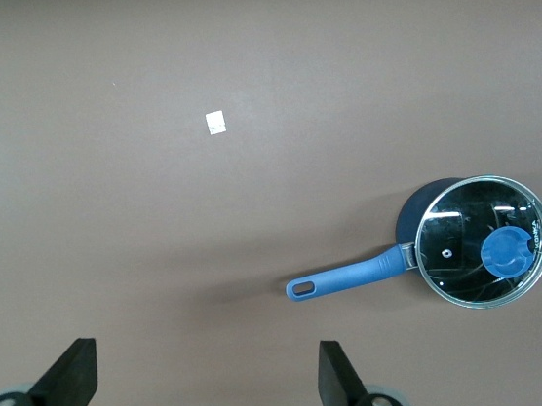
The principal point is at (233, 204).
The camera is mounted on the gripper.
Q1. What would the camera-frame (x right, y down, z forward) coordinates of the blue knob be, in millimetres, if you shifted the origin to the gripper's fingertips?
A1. (327, -4, 270)

